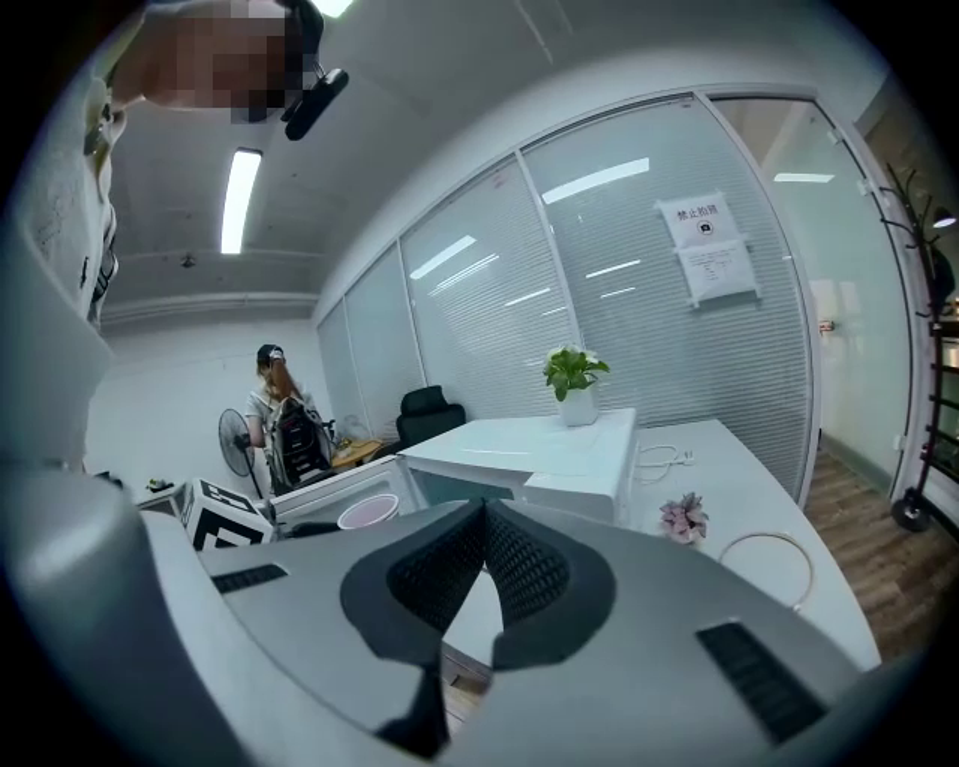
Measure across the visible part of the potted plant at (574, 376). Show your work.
Actual span ≈ 12.4 cm
Edge pixels: (563, 419), (581, 351)
Span in the image = √((581 − 563)² + (419 − 351)²) = 70 px
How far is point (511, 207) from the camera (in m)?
1.123
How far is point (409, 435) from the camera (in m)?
1.573
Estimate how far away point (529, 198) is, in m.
1.058
